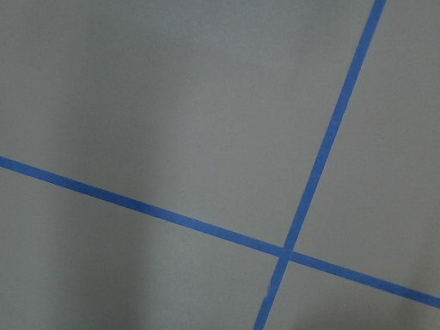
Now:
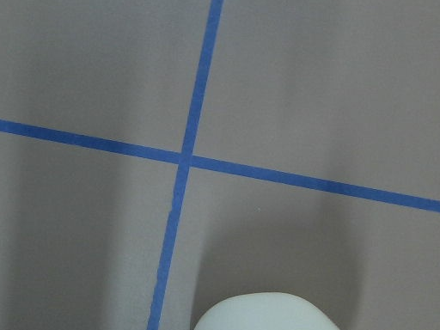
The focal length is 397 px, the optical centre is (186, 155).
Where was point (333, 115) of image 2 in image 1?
[425, 233]
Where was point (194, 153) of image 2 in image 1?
[295, 249]
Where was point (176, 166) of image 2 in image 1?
[277, 258]
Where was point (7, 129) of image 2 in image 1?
[132, 206]
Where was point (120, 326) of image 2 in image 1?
out of view
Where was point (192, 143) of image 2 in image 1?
[294, 241]
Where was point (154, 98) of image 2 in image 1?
[267, 196]
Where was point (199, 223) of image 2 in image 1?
[289, 310]
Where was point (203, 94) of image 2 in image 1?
[311, 199]
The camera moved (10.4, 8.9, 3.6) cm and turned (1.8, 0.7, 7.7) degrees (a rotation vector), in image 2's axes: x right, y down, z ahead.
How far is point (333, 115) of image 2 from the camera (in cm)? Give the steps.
Same point in image 1: (425, 233)
Lens distortion: small
With the camera's turn undone = (425, 233) rotated by (-1.8, -0.7, -7.7) degrees = (429, 213)
Disparity in y = 213 - 115 = 98 px
Pixels from centre = 213 - 155 = 58 px
Depth = (focal length * move down - pixels from centre * move ahead) / disparity = (397 * 8.9 - 58 * 3.6) / 98 = (3533.3 - 208.8) / 98 = 3324.5 / 98 = 33.9 cm
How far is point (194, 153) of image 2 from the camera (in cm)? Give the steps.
Same point in image 1: (295, 249)
Lens distortion: small
With the camera's turn undone = (295, 249) rotated by (-1.8, -0.7, -7.7) degrees = (303, 247)
Disparity in x = 303 - 194 = 109 px
Pixels from centre = 303 - 186 = 117 px
Depth = (focal length * move right - pixels from centre * move ahead) / disparity = (397 * 10.4 - 117 * 3.6) / 109 = (4128.8 - 421.2) / 109 = 3707.6 / 109 = 34.0 cm
